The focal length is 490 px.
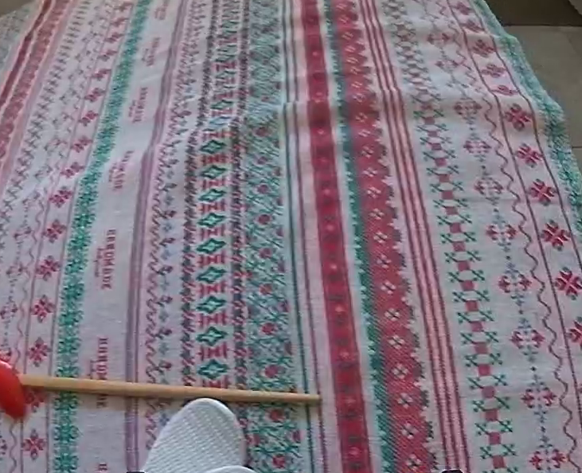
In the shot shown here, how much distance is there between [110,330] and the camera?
10.60 inches

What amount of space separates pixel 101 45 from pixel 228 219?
0.28 metres

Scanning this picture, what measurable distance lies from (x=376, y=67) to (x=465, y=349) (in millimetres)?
214

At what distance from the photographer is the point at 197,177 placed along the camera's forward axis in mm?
310

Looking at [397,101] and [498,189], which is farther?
[397,101]

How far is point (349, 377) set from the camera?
23.0 cm

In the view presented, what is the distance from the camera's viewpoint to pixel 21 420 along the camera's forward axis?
0.825 feet

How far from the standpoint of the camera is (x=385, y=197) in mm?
278

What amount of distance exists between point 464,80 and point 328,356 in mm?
217

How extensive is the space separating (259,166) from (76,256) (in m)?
0.13

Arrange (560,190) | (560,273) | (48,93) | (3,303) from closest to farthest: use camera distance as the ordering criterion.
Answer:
(560,273) → (560,190) → (3,303) → (48,93)

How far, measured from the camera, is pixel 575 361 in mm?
211

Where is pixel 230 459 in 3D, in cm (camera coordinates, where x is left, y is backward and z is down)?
(3.0, -21.6, 10.5)

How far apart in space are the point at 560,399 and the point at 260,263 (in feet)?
0.57

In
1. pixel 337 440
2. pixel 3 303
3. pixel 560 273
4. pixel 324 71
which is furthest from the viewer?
pixel 324 71

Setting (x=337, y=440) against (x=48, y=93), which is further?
(x=48, y=93)

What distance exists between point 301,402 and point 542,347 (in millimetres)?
126

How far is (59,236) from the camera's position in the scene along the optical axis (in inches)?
12.33

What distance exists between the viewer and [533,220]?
0.25 meters

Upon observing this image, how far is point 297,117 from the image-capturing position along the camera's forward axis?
31.5 cm

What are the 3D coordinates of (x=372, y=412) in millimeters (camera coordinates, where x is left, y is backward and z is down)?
(-39, -220, 83)

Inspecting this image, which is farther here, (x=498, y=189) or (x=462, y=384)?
(x=498, y=189)

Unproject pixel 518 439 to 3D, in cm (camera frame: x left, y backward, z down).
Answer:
(-11.0, -20.0, 9.2)
